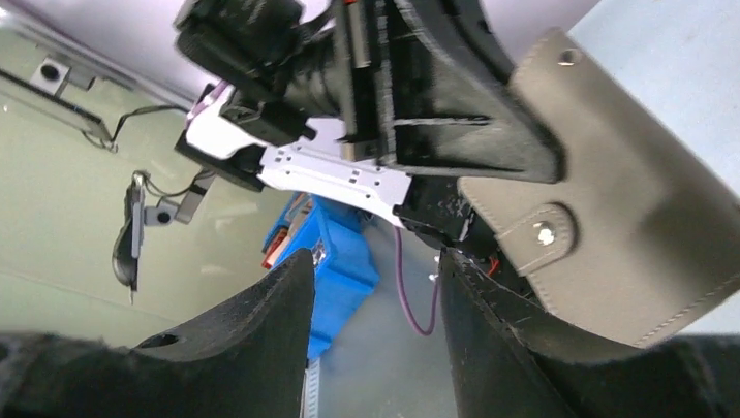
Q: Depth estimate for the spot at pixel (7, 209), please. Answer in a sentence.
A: The distance from the camera to the spot at pixel (7, 209) is 121.3 centimeters.
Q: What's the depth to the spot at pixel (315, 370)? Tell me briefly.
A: The depth of the spot at pixel (315, 370) is 81.2 centimeters.
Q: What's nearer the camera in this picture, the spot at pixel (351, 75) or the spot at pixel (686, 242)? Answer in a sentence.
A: In the comparison between the spot at pixel (351, 75) and the spot at pixel (686, 242), the closer to the camera is the spot at pixel (686, 242).
